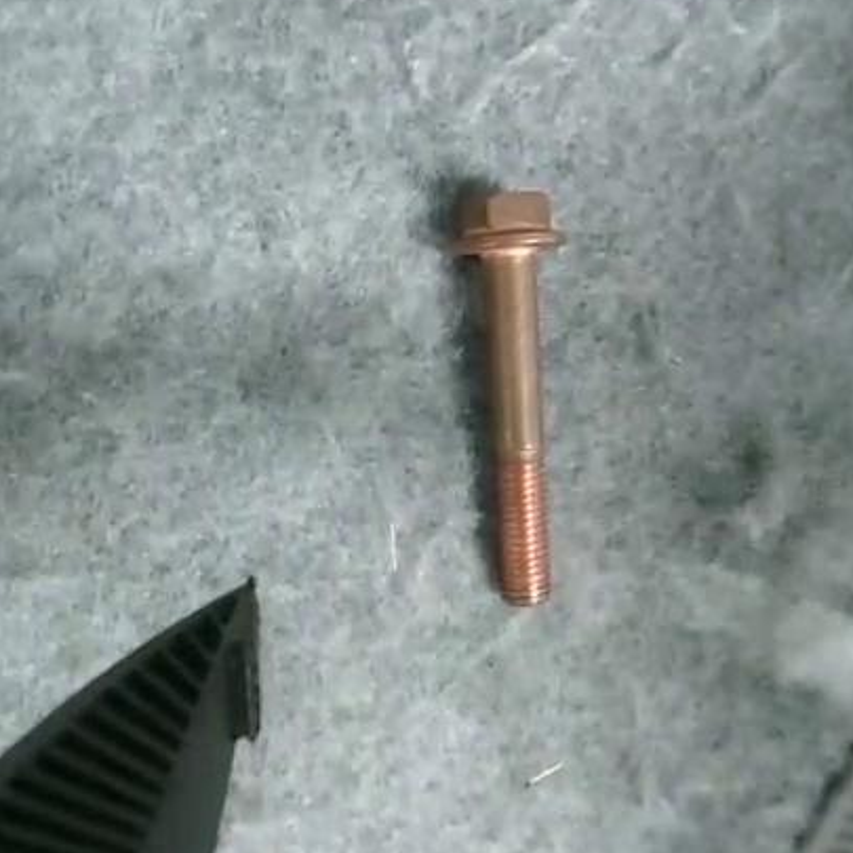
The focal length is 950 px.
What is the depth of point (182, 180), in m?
0.170
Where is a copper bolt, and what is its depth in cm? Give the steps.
Position in the image: (512, 392)
Opposite edges: (496, 551), (511, 189)
Apparent size = sqrt((511 - 496)^2 + (551 - 189)^2) = 362 px
True size: about 6.7 cm
Distance = focal length * true size / apparent size = 950 * 6.7 / 362 = 17.6 cm
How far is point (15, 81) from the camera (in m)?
0.165
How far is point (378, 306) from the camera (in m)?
0.176
